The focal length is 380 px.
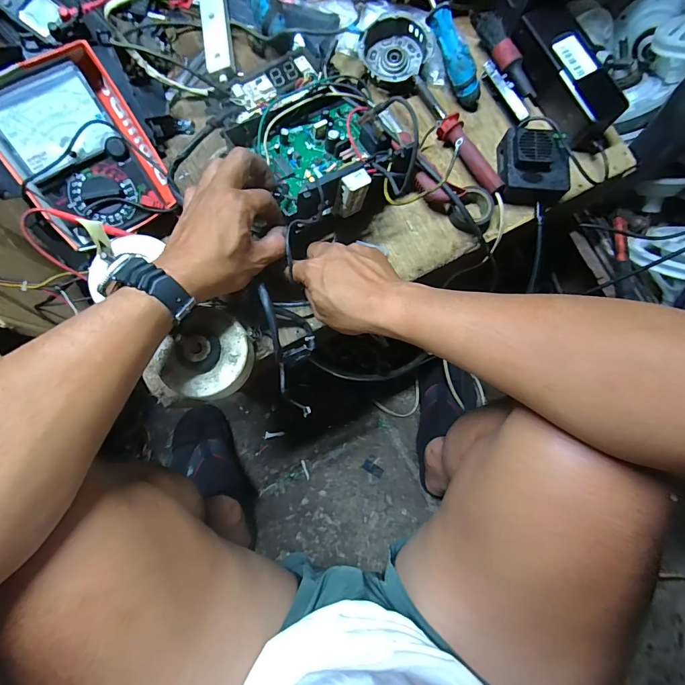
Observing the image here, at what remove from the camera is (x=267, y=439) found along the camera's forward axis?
2.392ft

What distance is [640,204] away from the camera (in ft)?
1.989

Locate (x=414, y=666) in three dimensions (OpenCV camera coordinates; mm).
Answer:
(57, 260, 307)

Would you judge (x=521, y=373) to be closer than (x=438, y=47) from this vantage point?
Yes

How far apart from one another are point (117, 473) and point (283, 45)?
0.524 meters

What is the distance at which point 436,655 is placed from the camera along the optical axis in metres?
0.317

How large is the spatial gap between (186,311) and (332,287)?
0.125 metres

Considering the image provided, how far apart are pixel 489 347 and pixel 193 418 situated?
59.5 centimetres

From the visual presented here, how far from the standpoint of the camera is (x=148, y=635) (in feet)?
0.890

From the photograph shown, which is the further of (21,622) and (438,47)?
(438,47)

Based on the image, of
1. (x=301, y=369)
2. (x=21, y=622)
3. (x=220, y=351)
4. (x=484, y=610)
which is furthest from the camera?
(x=301, y=369)

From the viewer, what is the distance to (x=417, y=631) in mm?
343

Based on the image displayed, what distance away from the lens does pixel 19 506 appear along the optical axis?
20.8cm

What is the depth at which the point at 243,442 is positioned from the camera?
72.7cm

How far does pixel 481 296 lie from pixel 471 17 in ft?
1.496

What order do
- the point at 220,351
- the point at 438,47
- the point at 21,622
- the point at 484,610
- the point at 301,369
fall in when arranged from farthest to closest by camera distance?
the point at 301,369, the point at 438,47, the point at 220,351, the point at 484,610, the point at 21,622

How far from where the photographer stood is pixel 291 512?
706mm

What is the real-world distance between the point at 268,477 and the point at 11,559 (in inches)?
20.75

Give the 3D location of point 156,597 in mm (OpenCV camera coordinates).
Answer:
(-136, 186, 279)

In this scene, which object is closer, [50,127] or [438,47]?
[50,127]

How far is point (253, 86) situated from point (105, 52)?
6.17 inches

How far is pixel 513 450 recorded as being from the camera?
267mm

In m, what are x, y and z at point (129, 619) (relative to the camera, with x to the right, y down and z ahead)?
(-0.147, 0.192, 0.265)
